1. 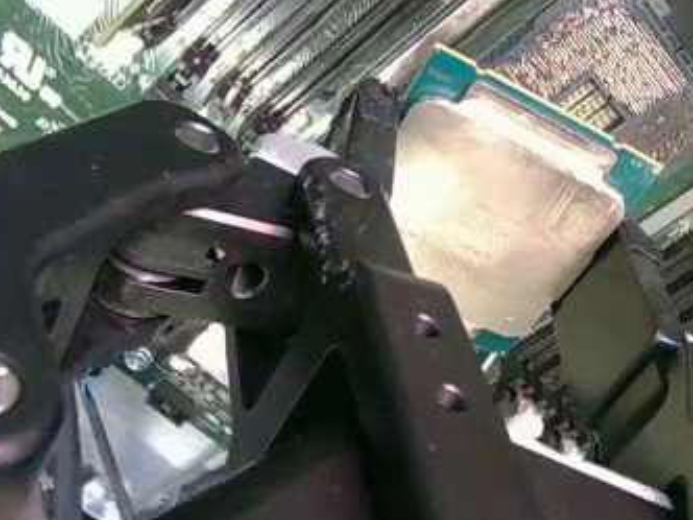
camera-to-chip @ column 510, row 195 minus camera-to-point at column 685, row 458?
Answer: roughly 4.3 centimeters
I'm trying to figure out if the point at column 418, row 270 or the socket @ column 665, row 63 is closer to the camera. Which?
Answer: the point at column 418, row 270
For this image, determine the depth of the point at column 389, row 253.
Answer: roughly 10.1 centimeters
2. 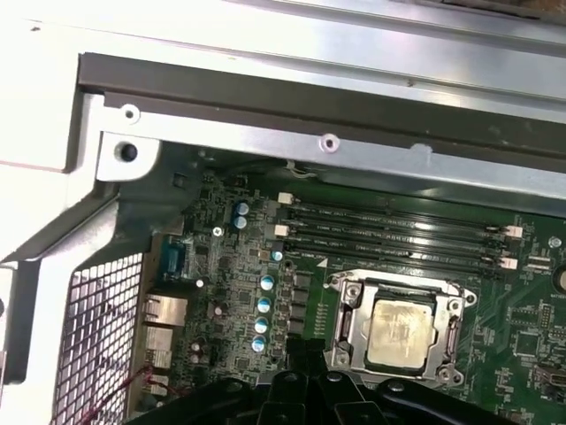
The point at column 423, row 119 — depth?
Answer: roughly 8.5 centimeters
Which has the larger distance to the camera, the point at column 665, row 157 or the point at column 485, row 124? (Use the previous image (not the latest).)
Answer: the point at column 665, row 157
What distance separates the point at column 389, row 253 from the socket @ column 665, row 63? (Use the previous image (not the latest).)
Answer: roughly 10.8 centimeters
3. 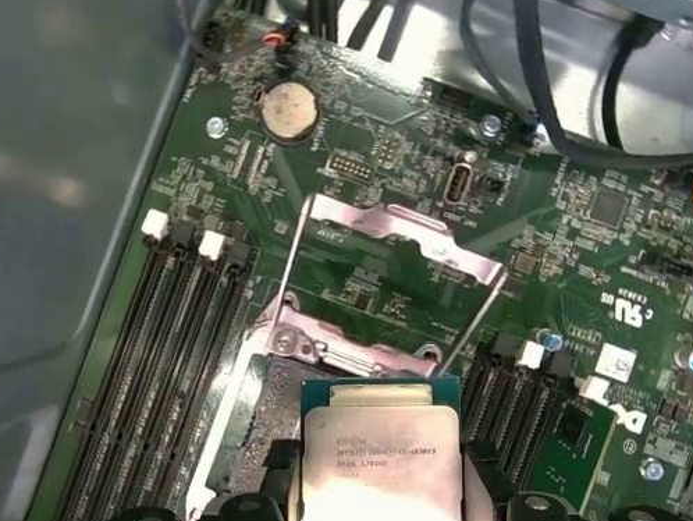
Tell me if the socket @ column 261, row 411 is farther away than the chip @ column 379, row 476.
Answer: yep
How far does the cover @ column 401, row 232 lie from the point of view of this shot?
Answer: roughly 20.2 centimeters
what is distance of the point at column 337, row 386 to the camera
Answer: roughly 15.9 centimeters
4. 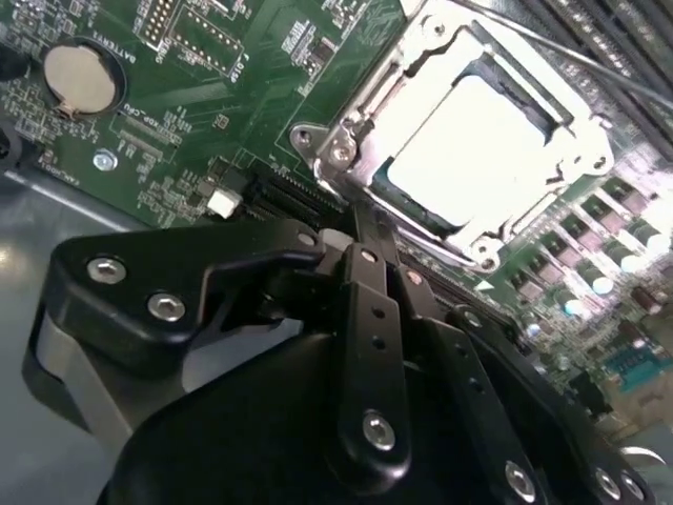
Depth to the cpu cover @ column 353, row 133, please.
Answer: roughly 13.8 centimeters
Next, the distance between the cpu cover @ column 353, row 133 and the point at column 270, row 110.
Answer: roughly 2.8 centimeters
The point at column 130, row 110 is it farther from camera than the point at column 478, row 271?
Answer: nope
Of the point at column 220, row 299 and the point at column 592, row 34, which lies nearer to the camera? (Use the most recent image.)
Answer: the point at column 220, row 299
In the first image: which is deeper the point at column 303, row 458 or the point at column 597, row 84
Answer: the point at column 597, row 84
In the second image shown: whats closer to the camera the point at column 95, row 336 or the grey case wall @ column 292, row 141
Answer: the grey case wall @ column 292, row 141
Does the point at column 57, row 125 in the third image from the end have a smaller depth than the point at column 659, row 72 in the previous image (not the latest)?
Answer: yep
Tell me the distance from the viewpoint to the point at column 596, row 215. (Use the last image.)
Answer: roughly 16.4 centimeters
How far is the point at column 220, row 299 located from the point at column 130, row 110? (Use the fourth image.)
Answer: roughly 8.2 centimeters
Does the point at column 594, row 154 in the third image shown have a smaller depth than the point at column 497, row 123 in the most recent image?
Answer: nope
